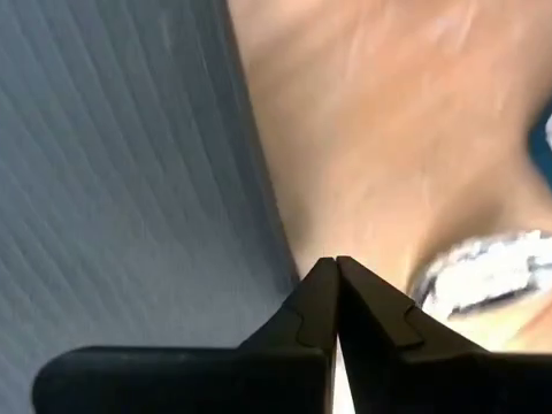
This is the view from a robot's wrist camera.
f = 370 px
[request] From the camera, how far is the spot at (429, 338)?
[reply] Roughly 59 mm
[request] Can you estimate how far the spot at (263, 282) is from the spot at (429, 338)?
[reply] Roughly 66 mm
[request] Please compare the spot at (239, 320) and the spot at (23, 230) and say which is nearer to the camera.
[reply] The spot at (23, 230)
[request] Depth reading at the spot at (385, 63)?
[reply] Roughly 107 mm
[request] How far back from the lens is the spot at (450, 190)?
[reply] Roughly 131 mm
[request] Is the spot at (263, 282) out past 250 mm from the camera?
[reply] Nope
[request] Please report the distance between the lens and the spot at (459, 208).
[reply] Roughly 136 mm
